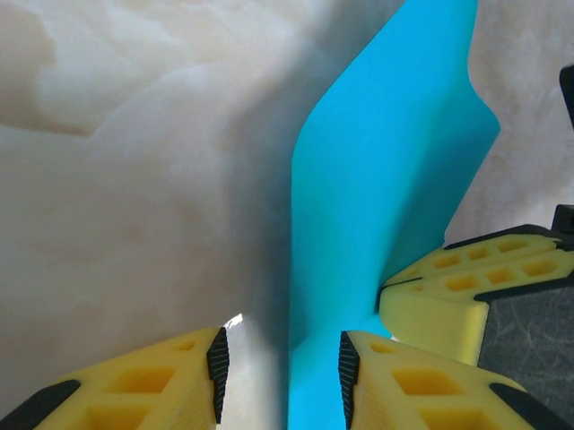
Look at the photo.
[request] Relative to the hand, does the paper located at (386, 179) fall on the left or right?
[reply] Looks like right.
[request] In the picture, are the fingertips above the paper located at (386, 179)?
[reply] No.
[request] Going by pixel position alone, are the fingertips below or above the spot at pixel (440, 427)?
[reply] The fingertips appear above the spot at pixel (440, 427) in the photo.
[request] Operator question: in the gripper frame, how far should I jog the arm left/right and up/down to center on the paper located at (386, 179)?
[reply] Go 3.6 centimetres to the right and 2.9 centimetres up.
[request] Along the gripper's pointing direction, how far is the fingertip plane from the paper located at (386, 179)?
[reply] I'd say 5.1 centimetres.
